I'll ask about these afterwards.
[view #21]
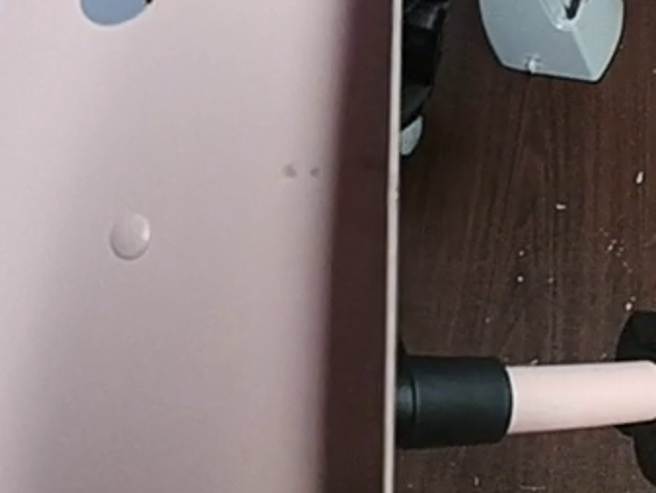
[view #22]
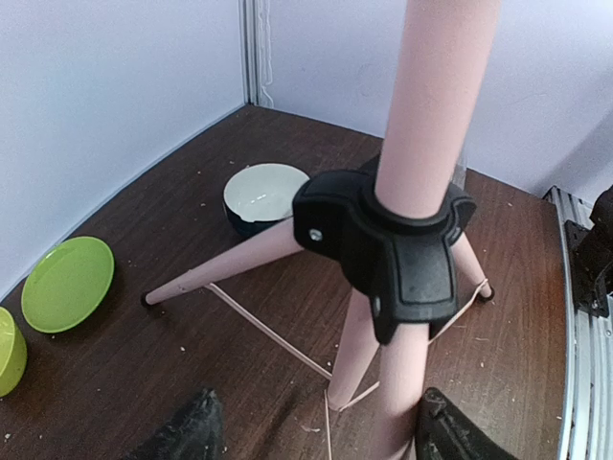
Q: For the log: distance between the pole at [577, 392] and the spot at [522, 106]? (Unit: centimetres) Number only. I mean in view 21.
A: 44.1
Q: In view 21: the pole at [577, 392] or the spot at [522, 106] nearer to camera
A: pole at [577, 392]
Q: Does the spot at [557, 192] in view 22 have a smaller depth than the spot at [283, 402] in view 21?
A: no
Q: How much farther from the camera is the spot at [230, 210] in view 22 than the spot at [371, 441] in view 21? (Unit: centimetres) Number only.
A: 24.9
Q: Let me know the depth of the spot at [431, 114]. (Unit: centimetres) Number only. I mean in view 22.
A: 7.3
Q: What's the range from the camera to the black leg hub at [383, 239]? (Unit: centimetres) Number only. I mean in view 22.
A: 9.4
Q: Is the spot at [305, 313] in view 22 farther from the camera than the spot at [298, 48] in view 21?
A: yes
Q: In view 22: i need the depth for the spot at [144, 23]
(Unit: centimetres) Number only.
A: 40.1
